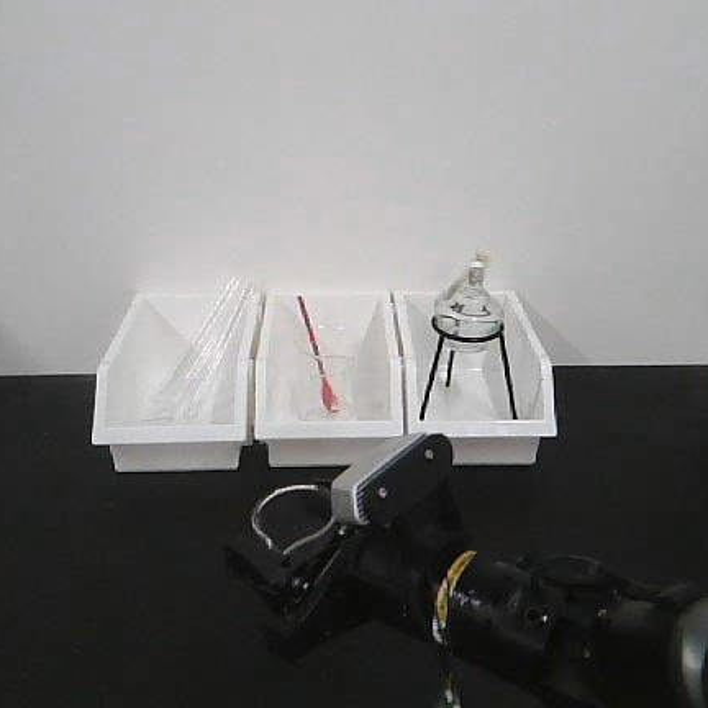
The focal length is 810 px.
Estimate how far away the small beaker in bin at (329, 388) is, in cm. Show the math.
Edges: (300, 388), (358, 388)
Physical span ≈ 7.0 cm
Apparent span = 358 − 300 = 58 px
Depth = focal length × physical span / apparent span = 810 × 7.0 / 58 = 97.8 cm
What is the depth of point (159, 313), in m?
1.000
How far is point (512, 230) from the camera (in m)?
0.988
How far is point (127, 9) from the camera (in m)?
0.876
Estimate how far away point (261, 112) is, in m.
0.921
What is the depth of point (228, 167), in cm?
94.5
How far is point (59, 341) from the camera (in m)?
1.035
